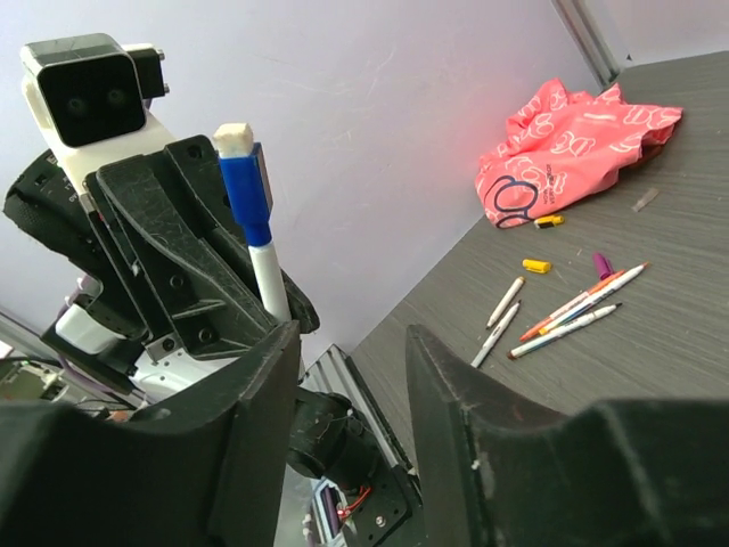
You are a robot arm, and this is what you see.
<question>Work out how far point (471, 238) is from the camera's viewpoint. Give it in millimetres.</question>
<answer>It's 764 mm away.</answer>
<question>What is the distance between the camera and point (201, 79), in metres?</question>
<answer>Estimated at 0.659 m.</answer>
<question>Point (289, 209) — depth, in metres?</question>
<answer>It's about 0.754 m away.</answer>
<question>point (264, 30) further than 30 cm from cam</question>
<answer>Yes</answer>
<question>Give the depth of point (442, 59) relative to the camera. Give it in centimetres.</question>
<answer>Around 75.0 cm.</answer>
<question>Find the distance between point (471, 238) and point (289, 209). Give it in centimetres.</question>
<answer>About 31.1 cm.</answer>
